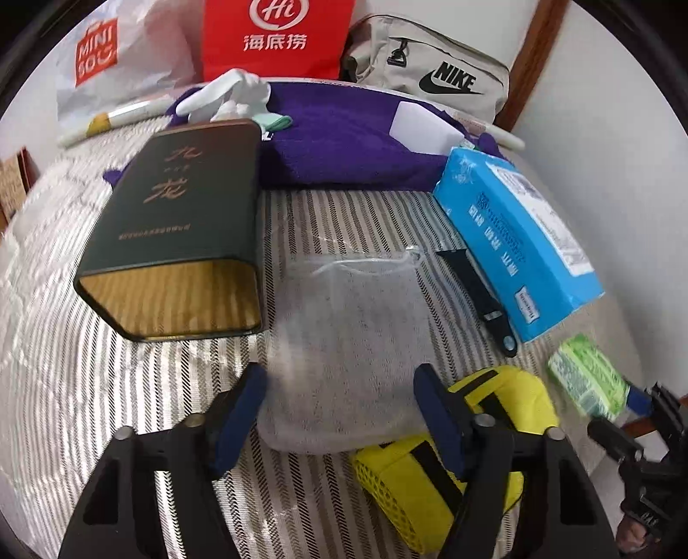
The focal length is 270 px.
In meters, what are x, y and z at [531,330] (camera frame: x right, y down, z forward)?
(0.130, 0.032, 0.147)

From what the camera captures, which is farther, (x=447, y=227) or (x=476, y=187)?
(x=447, y=227)

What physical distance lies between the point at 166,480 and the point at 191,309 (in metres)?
0.086

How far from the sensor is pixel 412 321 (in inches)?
6.05

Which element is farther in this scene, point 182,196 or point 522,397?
point 522,397

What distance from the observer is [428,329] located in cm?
15.3

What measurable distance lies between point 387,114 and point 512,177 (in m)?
0.220

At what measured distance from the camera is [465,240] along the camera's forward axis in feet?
0.666

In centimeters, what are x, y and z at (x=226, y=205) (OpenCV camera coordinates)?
(-4.4, -2.9, 9.1)

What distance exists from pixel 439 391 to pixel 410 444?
3.4 centimetres

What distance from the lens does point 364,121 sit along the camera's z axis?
0.303m

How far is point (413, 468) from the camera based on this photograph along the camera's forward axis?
0.089 m

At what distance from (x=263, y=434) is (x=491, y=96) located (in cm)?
62.0

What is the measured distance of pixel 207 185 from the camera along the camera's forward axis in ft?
0.312

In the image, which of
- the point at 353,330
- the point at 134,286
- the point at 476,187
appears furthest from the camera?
the point at 476,187

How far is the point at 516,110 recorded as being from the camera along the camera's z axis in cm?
51.1

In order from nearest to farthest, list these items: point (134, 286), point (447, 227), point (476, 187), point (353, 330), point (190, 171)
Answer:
1. point (134, 286)
2. point (190, 171)
3. point (353, 330)
4. point (476, 187)
5. point (447, 227)

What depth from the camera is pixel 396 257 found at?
181 mm

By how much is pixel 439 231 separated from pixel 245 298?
168 mm

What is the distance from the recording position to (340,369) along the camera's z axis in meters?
0.129

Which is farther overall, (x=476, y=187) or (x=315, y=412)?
(x=476, y=187)

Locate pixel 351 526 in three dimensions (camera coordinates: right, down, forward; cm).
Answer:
(0.4, 11.4, 8.3)

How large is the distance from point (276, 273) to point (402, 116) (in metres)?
0.240
